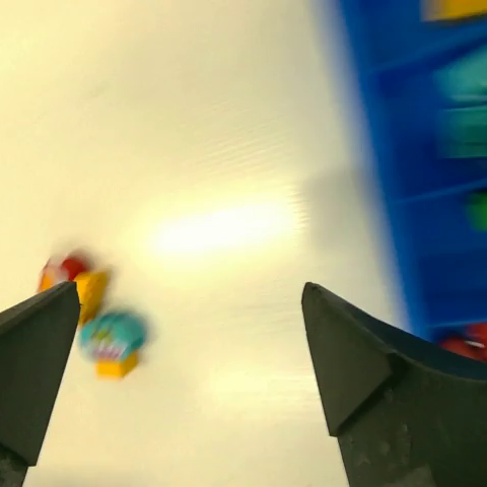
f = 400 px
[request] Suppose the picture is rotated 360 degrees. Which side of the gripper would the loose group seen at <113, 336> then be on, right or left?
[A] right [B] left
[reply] [B] left
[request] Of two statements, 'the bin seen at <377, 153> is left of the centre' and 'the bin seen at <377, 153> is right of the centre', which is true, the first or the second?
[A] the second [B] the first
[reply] [A] the second
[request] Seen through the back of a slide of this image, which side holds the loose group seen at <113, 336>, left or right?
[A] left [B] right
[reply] [B] right
